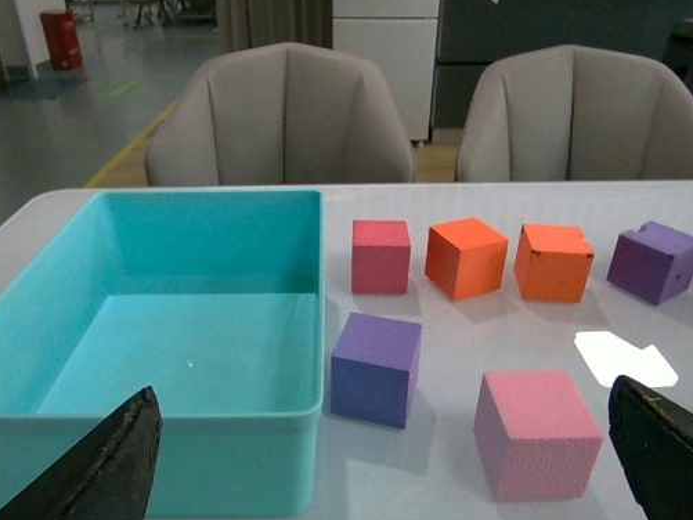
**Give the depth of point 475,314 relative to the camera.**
Roughly 55.7 centimeters

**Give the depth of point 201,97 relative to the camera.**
Roughly 100.4 centimeters

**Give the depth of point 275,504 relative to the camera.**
Roughly 33.9 centimeters

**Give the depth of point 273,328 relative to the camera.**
Roughly 53.0 centimeters

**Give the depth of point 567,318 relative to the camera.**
Roughly 55.5 centimeters

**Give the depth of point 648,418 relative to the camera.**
Roughly 9.1 centimeters

